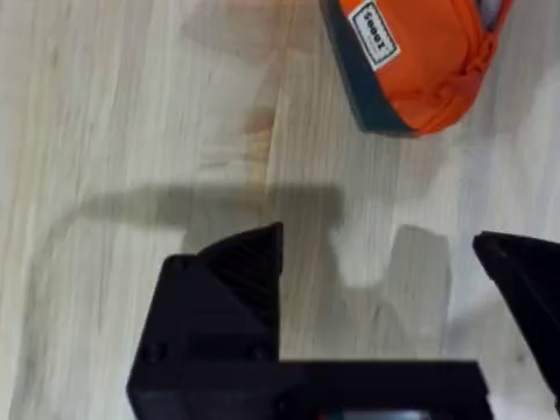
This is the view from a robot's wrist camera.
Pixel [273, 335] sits thirteen centimetres from the camera.
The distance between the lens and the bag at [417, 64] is twenty-four centimetres.
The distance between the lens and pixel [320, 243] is twenty-nine centimetres.
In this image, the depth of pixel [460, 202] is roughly thirty centimetres.
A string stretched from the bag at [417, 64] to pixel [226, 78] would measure twelve centimetres.
